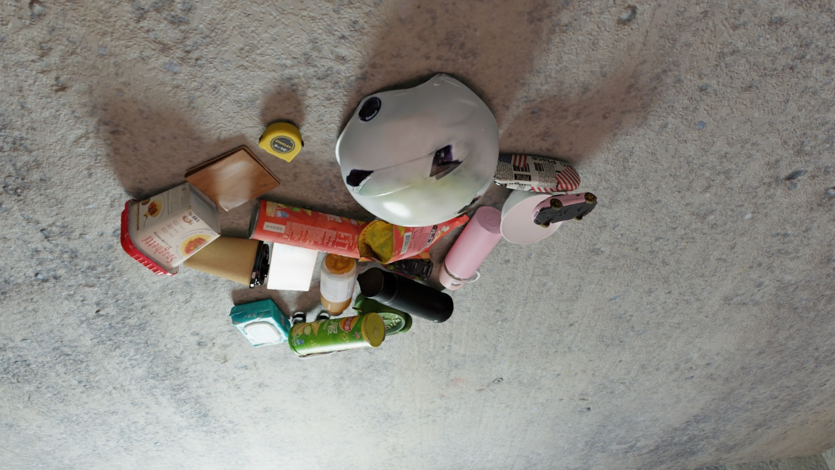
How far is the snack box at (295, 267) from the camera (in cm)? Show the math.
Edges: (295, 246), (287, 290)
Real span parallel to the image plane: about 8.6 cm
Apparent span = sqrt((295 - 287)^2 + (290 - 246)^2) = 45 px
Focal length: about 600 px
Distance = focal length * real span / apparent span = 600 * 8.6 / 45 = 114.7 cm
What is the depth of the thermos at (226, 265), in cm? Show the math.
Edges: (188, 259), (263, 282)
Real span parallel to the image plane: about 14.2 cm
Apparent span = sqrt((263 - 188)^2 + (282 - 259)^2) = 78 px
Distance = focal length * real span / apparent span = 600 * 14.2 / 78 = 109.2 cm
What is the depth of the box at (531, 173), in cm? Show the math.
Edges: (496, 169), (580, 179)
Real span parallel to the image plane: about 14.1 cm
Apparent span = sqrt((580 - 496)^2 + (179 - 169)^2) = 85 px
Distance = focal length * real span / apparent span = 600 * 14.1 / 85 = 99.5 cm
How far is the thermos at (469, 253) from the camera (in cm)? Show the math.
Edges: (496, 208), (448, 289)
Real span parallel to the image plane: about 18.1 cm
Apparent span = sqrt((496 - 448)^2 + (289 - 208)^2) = 94 px
Distance = focal length * real span / apparent span = 600 * 18.1 / 94 = 115.5 cm
